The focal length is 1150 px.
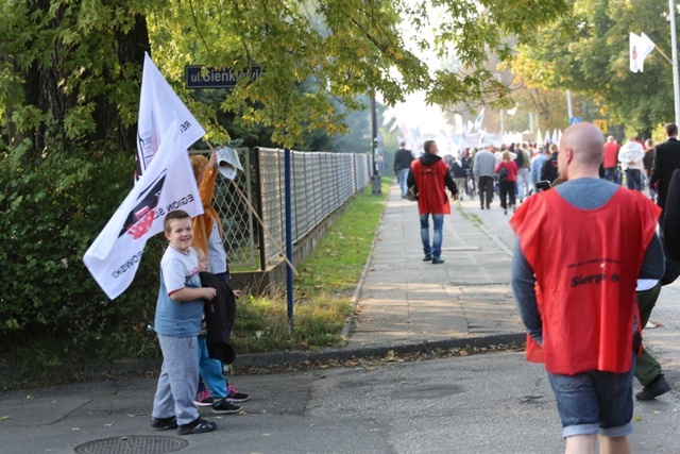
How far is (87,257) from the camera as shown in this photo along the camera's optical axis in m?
7.22

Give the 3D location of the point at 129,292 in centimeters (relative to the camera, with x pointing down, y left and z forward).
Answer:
(56, 178, 972)

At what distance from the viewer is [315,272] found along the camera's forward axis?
16.3m

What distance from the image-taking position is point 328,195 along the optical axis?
2567 centimetres

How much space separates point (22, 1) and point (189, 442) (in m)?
4.25

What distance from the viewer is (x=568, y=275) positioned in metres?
4.54

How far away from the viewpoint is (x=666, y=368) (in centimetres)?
869

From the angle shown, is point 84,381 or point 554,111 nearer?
point 84,381

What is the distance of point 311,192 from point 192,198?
13.4 metres

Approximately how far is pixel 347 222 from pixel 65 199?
1873 centimetres

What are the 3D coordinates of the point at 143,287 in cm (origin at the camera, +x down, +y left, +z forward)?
(52, 169, 992)

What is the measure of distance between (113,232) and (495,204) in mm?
28900

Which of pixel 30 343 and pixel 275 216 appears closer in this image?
pixel 30 343

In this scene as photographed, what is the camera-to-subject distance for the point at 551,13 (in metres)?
11.6

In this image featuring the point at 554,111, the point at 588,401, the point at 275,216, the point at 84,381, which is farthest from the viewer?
the point at 554,111

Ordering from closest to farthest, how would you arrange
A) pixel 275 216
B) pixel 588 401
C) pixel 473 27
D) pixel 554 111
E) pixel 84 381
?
pixel 588 401 → pixel 84 381 → pixel 473 27 → pixel 275 216 → pixel 554 111

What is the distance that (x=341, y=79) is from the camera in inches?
452

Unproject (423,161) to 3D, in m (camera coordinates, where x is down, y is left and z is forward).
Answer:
(-0.98, -1.25, 17.16)

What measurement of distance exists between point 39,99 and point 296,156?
850cm

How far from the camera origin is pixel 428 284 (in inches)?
576

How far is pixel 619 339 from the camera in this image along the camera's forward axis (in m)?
4.54

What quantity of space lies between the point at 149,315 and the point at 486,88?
440 centimetres
